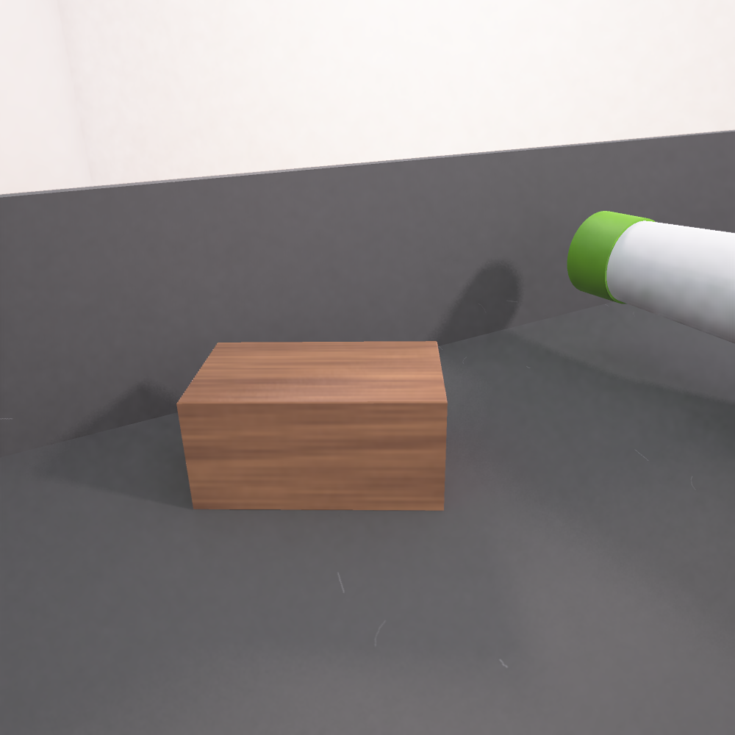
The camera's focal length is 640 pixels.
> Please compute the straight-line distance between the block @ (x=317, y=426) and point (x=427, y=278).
109 millimetres.
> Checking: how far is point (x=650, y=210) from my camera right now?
292 millimetres.
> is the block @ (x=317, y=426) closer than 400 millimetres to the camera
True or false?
True.
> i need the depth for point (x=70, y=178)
3712 millimetres.
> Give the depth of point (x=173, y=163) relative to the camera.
3505 millimetres.
